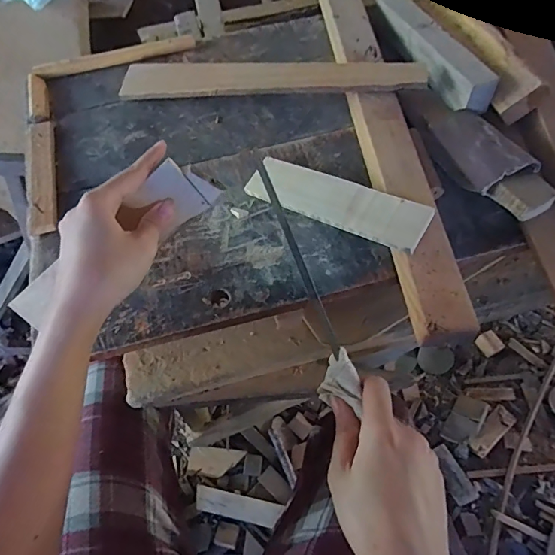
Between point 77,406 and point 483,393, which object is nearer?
point 77,406

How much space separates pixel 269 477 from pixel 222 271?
2.307ft

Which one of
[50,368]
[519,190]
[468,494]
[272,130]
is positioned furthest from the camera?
[468,494]

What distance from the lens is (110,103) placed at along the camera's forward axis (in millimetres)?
560

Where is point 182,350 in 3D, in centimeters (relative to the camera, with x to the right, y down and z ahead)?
(-11.2, 8.6, 51.2)

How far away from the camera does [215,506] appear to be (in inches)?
38.43

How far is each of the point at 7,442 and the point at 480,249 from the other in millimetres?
443

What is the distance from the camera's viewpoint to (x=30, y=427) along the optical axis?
28.1cm

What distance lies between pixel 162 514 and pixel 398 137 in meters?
0.48

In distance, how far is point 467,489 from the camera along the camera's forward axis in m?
0.98

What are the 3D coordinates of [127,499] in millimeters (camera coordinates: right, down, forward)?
(-161, 239, 462)

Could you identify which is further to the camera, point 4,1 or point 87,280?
point 4,1

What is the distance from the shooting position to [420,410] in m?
1.07

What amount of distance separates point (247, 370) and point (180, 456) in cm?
63.9

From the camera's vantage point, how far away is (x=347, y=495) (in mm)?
280

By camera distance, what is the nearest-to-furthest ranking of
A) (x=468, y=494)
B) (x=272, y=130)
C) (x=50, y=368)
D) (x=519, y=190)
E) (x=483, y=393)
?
(x=50, y=368) < (x=519, y=190) < (x=272, y=130) < (x=468, y=494) < (x=483, y=393)

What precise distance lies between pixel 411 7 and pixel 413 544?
0.59 metres

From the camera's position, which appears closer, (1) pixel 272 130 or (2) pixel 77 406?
(2) pixel 77 406

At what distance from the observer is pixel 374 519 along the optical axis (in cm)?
26.4

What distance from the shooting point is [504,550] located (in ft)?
3.03

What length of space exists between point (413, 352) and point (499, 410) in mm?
234

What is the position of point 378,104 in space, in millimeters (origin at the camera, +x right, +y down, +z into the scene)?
(112, -192, 499)

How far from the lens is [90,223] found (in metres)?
0.30
